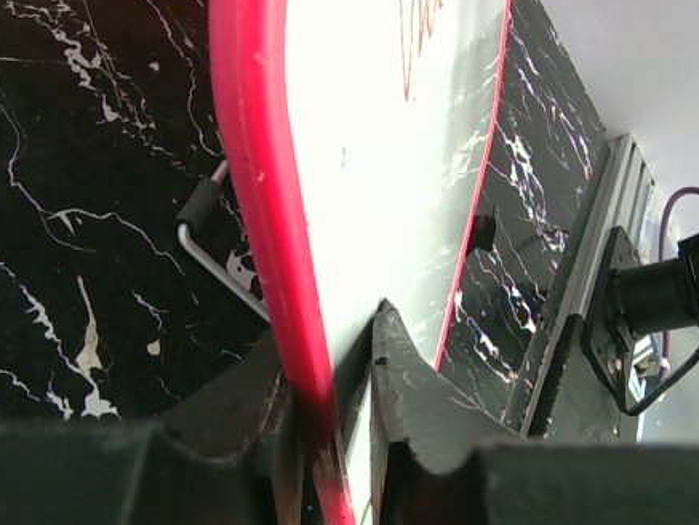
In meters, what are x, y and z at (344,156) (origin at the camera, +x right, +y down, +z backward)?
(-0.001, -0.016, -0.096)

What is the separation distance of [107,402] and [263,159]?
185mm

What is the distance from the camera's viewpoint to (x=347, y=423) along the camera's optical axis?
0.119m

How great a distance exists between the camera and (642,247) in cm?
71.6

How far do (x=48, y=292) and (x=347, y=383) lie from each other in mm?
145

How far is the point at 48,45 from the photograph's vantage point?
23.9 centimetres

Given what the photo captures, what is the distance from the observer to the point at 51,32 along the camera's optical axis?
0.790ft

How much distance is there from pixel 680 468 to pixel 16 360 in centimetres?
21.2

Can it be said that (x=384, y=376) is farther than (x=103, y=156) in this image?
No

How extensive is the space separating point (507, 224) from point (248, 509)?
1.474ft

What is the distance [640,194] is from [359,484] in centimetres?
74.6

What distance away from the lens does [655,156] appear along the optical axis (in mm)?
815

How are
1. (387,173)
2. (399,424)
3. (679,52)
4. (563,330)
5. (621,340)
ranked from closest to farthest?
(399,424), (387,173), (563,330), (621,340), (679,52)

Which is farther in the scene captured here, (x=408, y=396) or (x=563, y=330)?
(x=563, y=330)

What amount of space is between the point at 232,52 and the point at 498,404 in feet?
1.265

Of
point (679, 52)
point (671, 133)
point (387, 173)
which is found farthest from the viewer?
point (671, 133)

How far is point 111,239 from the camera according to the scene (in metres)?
0.238

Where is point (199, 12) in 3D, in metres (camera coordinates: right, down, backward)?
(-0.075, -0.124, -0.303)

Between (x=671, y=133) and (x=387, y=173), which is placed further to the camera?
(x=671, y=133)

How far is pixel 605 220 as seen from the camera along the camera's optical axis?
0.640 meters

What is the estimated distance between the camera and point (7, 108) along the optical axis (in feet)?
0.725

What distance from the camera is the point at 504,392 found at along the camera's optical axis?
1.380ft

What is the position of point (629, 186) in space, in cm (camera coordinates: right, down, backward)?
(33.4, -9.1, -74.3)
